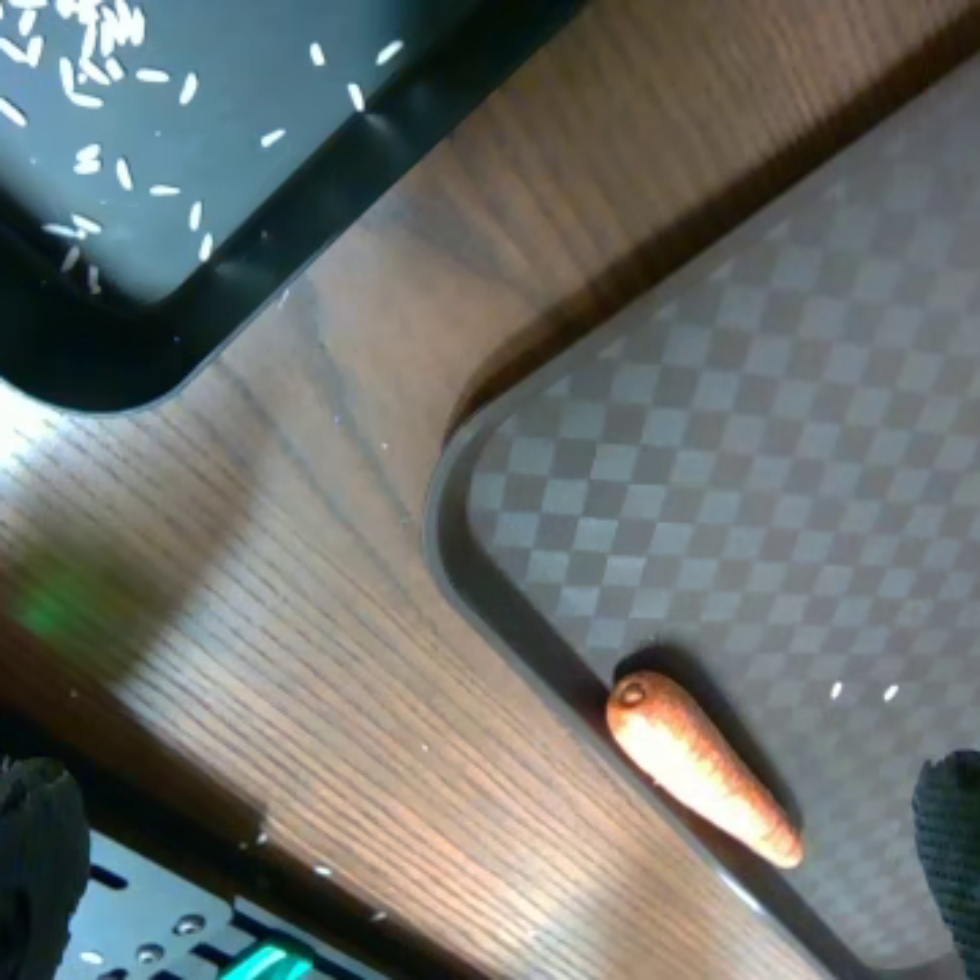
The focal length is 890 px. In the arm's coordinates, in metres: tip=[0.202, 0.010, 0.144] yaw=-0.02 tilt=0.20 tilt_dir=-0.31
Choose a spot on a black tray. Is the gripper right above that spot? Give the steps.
Black tray: pixel (96, 352)
Spot straight below the gripper: (376, 335)
Gap right in the picture ≈ -0.064 m
Gap up in the picture ≈ 0.006 m
Picture right, in the arm's axes = (cos(yaw), sin(yaw)) = (cos(-0.02), sin(-0.02)) = (1.000, -0.020)
Picture up, in the arm's axes = (-sin(yaw), cos(yaw)) = (0.020, 1.000)
Move = gap right · picture right + gap up · picture up = -0.064 · (1.000, -0.020) + 0.006 · (0.020, 1.000) = (-0.064, 0.007) m
Goal = tip + move = (0.202, 0.010) + (-0.064, 0.007) = (0.138, 0.017) m
Distance to move = √((-0.064)² + 0.007²) = 0.064 m
Lined up (within 0.02 m)? 0.064 ≥ 0.02, so no
